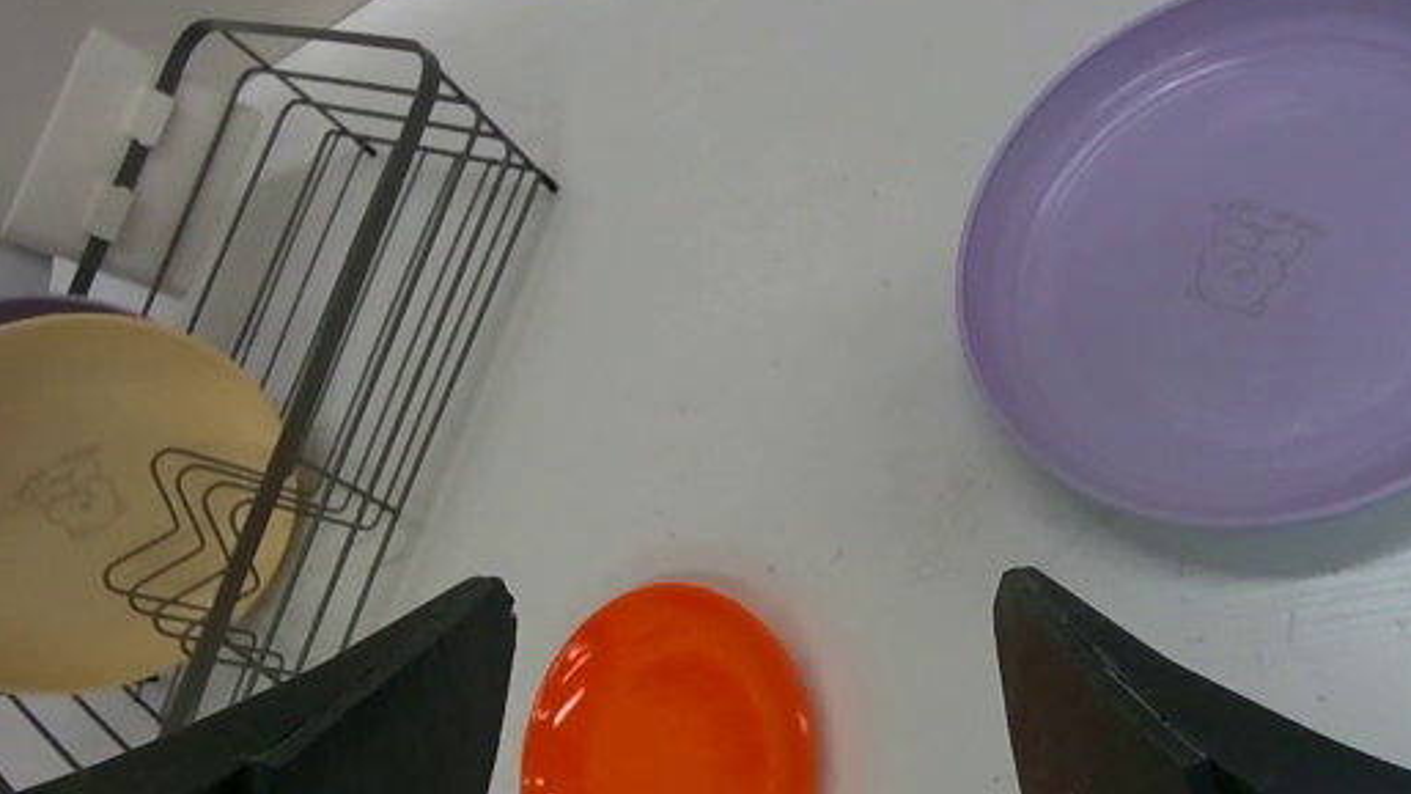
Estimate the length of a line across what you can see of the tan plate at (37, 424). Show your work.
True size ≈ 19.0 cm
Edges: (93, 317), (93, 685)
Size in the image = 685 − 317 = 368 px
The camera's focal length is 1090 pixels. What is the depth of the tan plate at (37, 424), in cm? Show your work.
Depth = focal length × true size ÷ size in the image = 1090 × 19.0 ÷ 368 = 56.3 cm
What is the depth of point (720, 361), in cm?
49.0
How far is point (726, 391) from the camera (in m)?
0.485
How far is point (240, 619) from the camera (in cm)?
61.3
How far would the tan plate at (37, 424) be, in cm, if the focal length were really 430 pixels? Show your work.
Depth = focal length × true size ÷ size in the image = 430 × 19.0 ÷ 368 = 22.2 cm
